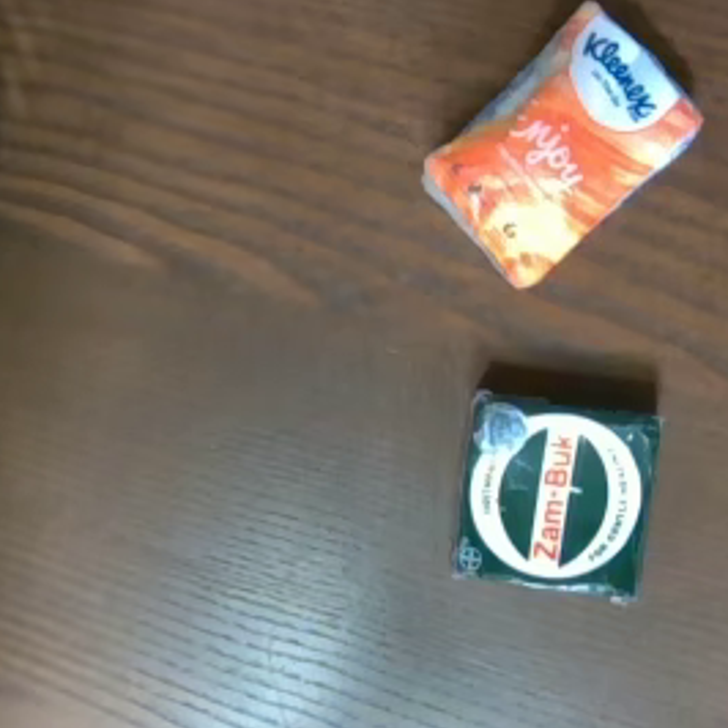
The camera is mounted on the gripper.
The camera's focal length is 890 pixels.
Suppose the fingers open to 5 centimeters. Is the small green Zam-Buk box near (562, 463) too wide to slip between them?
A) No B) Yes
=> B
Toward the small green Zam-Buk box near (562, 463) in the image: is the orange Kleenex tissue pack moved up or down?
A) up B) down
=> B
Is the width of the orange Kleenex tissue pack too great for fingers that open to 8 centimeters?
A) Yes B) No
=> B
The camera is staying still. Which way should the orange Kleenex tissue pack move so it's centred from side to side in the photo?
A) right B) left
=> B
